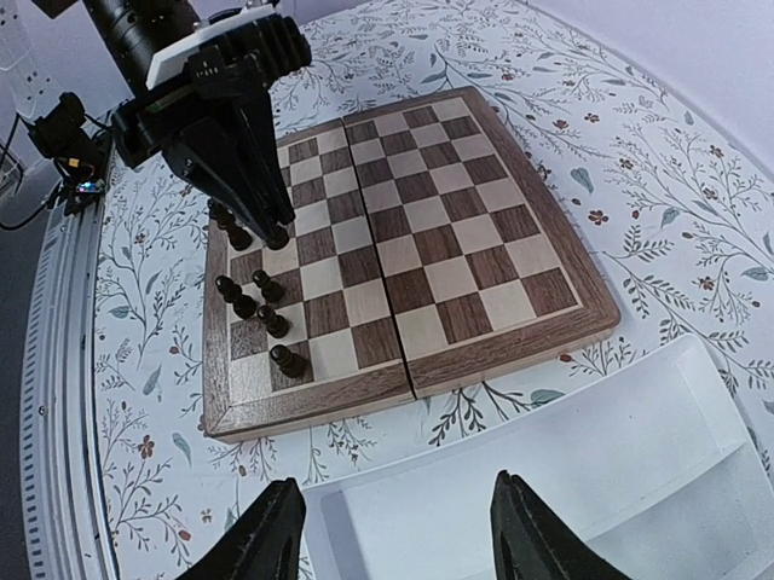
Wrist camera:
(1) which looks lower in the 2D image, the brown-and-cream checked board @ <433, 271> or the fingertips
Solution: the fingertips
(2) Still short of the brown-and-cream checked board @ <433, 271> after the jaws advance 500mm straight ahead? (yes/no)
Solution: no
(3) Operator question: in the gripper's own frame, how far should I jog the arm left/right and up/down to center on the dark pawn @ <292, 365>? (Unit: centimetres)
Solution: left: 6.2cm, then down: 6.5cm
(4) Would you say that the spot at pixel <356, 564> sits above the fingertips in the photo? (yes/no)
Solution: no
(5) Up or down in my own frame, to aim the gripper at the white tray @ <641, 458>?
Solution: down
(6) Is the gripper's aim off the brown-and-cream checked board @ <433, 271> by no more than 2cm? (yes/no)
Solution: no
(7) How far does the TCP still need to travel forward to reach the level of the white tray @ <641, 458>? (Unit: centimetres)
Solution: 8.1cm
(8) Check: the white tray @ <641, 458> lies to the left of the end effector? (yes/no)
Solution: no
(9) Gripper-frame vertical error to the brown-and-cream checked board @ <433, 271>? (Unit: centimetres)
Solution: down: 2.2cm
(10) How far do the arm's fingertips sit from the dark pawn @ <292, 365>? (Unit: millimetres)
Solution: 172mm
